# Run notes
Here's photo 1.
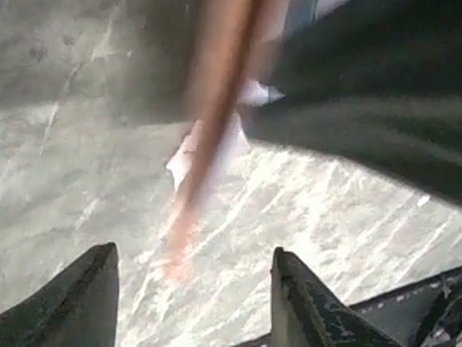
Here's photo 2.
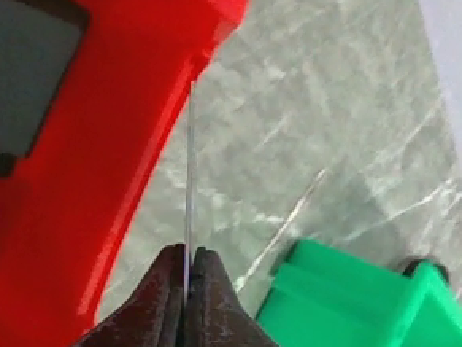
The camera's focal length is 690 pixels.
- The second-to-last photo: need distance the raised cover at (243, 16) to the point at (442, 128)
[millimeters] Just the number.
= 63
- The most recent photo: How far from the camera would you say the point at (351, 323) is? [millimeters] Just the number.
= 333
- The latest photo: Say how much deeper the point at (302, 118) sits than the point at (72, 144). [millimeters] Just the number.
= 124
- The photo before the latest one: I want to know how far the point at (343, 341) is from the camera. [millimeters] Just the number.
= 92
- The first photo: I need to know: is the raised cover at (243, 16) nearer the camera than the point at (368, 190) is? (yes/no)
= Yes
